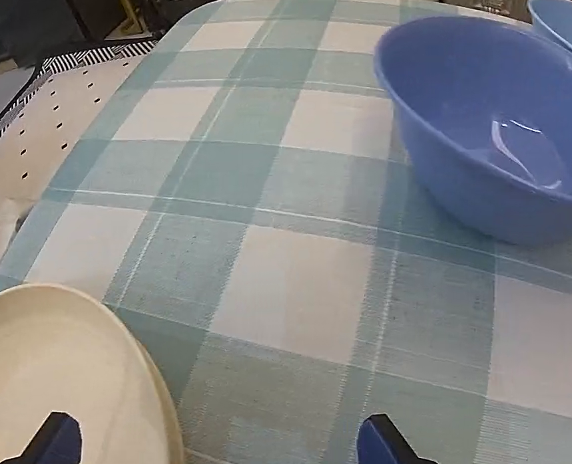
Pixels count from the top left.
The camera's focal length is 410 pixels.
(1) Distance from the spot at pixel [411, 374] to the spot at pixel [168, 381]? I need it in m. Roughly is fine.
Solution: 0.13
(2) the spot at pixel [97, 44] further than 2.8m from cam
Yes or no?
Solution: no
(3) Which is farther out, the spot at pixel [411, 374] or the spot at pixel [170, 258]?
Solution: spot at pixel [170, 258]
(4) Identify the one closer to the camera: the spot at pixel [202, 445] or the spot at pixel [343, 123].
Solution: spot at pixel [202, 445]
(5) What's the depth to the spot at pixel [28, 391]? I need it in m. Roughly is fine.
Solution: 0.20
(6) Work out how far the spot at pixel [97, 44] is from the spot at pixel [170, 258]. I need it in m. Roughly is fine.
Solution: 1.88
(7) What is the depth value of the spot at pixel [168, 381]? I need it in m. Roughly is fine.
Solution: 0.21
